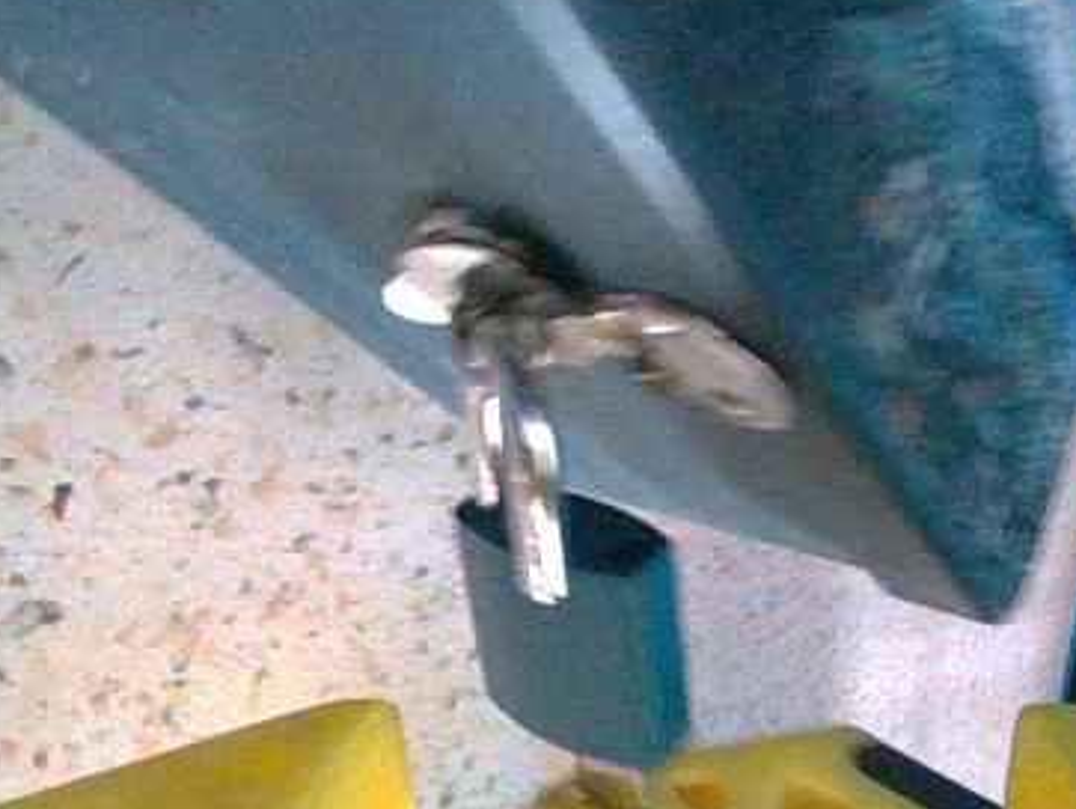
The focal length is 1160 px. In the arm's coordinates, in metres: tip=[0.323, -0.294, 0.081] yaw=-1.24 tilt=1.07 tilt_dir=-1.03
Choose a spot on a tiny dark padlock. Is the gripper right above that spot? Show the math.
Tiny dark padlock: at (581, 667)
Going straight down, the gripper lands at: (154, 560)
Offset right in the picture ≈ 0.011 m
Offset up in the picture ≈ -0.004 m
Picture right, in the arm's axes = (cos(yaw), sin(yaw)) = (cos(-1.24), sin(-1.24)) = (0.325, -0.946)
Picture up, in the arm's axes = (-sin(yaw), cos(yaw)) = (0.946, 0.325)
Move = offset right × picture right + offset up × picture up = 0.011 × (0.325, -0.946) + (-0.004) × (0.946, 0.325) = (0.000, -0.012) m
New position = tip + move = (0.323, -0.294) + (0.000, -0.012) = (0.323, -0.306) m
Length of the move = √(0.000² + (-0.012)²) = 0.012 m
Lined up (within 0.02 m)? 0.012 < 0.02, so yes
